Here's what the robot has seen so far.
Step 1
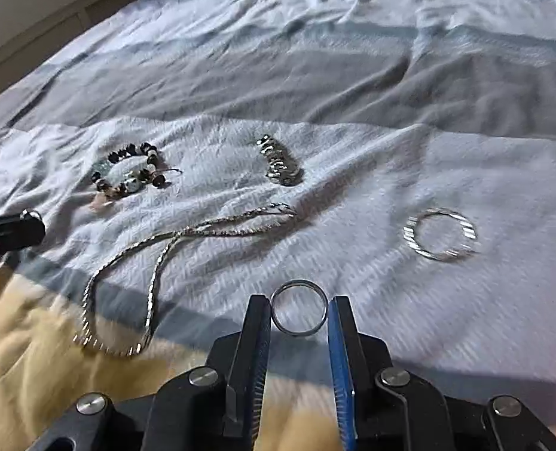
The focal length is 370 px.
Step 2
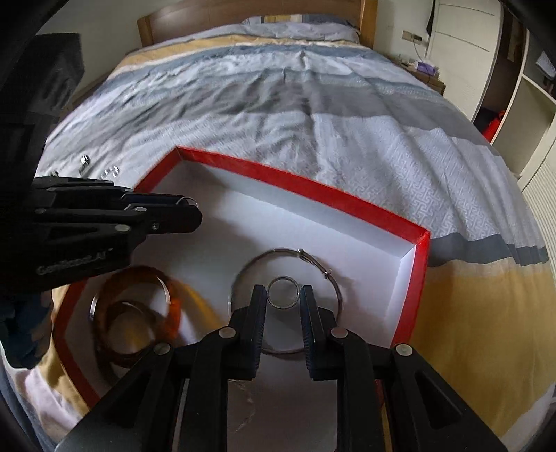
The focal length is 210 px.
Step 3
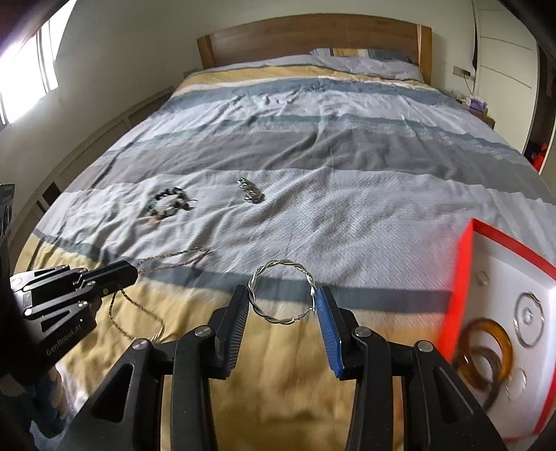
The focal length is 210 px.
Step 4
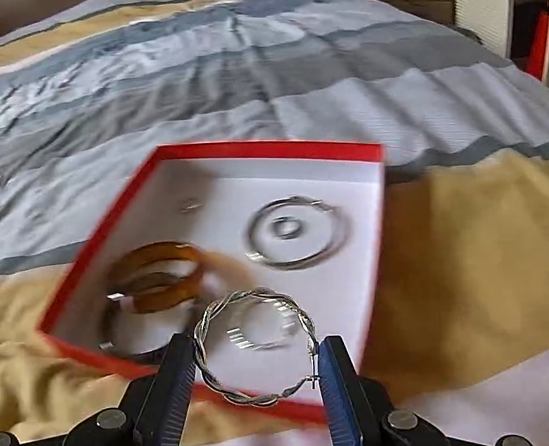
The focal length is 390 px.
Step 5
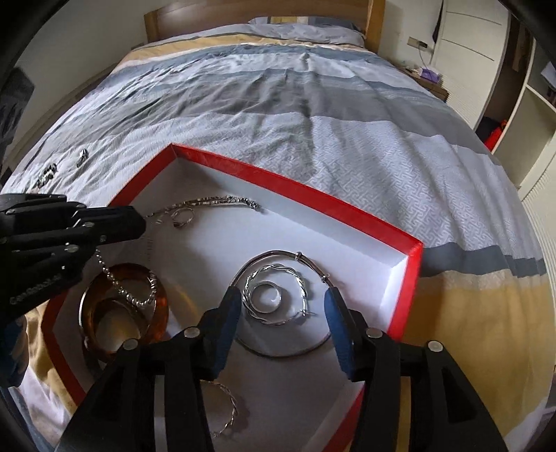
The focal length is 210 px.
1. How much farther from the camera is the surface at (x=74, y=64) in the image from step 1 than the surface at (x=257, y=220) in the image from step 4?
32.3 centimeters
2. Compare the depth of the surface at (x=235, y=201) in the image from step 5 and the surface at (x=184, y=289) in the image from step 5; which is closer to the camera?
The surface at (x=184, y=289) in the image from step 5
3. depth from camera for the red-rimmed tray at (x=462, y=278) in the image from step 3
13.7 centimeters
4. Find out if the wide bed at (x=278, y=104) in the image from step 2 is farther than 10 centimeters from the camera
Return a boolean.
True
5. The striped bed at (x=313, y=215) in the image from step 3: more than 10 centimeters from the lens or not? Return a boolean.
True
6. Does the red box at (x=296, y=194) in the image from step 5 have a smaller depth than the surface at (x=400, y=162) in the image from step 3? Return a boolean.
True
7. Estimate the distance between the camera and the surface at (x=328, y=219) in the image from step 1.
22.2 centimeters
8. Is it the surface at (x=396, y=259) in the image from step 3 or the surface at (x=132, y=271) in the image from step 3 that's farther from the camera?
The surface at (x=396, y=259) in the image from step 3
